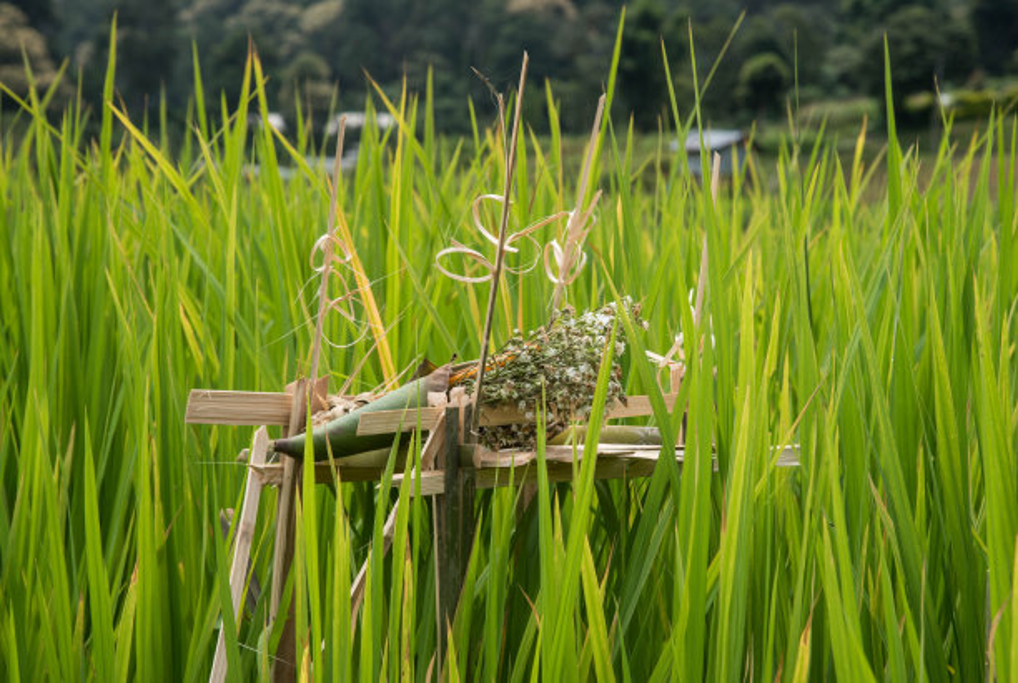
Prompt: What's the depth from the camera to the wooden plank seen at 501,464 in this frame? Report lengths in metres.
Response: 1.64 m

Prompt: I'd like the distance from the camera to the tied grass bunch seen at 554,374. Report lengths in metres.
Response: 1.66 m

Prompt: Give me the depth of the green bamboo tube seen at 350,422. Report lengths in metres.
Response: 1.63 m

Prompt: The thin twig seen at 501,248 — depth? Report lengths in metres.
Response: 1.61 m

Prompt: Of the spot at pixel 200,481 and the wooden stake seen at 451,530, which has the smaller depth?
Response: the wooden stake seen at 451,530

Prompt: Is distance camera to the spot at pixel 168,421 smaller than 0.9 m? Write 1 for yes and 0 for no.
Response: 0

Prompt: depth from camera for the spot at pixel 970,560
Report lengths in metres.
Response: 1.80 m

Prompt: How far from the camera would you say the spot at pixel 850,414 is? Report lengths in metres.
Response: 1.94 m

